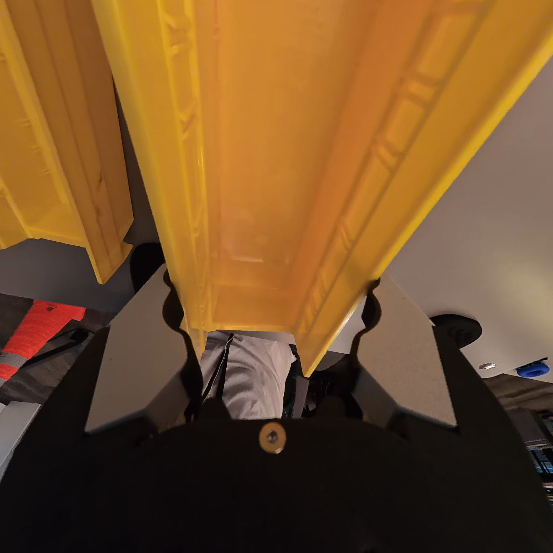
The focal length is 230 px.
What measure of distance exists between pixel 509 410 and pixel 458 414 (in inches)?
186.10

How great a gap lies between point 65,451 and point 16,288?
1.704 ft

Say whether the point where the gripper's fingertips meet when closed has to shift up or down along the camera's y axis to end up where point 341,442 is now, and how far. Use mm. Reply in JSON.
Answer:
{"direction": "down", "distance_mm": 48}

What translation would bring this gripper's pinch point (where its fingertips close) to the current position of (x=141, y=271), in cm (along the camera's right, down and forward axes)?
(-19.2, 0.6, 17.9)

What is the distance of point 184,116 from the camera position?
94 millimetres

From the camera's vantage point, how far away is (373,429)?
0.051 meters

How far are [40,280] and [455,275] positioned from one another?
0.652 metres

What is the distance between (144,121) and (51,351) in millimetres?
2374

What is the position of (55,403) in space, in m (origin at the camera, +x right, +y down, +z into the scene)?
(-0.058, 0.033, 0.061)

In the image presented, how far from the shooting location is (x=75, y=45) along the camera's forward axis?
142mm

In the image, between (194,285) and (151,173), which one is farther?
(194,285)

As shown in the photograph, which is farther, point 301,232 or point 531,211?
point 531,211

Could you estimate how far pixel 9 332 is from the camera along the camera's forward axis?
1.882 m

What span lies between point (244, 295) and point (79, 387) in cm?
18.0

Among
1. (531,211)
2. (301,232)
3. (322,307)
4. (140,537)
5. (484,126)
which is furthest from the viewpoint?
(531,211)

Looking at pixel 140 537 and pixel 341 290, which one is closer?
pixel 140 537

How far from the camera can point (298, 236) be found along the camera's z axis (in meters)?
0.226

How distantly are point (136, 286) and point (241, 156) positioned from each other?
0.277 metres

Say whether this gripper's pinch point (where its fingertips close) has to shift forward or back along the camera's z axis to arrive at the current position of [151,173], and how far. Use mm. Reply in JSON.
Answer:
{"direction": "back", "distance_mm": 73}

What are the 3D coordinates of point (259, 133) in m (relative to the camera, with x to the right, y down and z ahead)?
(-0.013, -0.105, 0.170)

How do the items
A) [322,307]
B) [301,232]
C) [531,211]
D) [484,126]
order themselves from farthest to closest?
1. [531,211]
2. [301,232]
3. [322,307]
4. [484,126]

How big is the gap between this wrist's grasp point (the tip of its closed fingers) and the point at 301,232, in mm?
79

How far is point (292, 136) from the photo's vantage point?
0.172 meters

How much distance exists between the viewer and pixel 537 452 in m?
3.214

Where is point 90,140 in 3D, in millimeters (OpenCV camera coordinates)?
(-138, -101, 171)

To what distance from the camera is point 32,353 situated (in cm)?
138.1

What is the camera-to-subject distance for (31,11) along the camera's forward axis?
4.28 inches
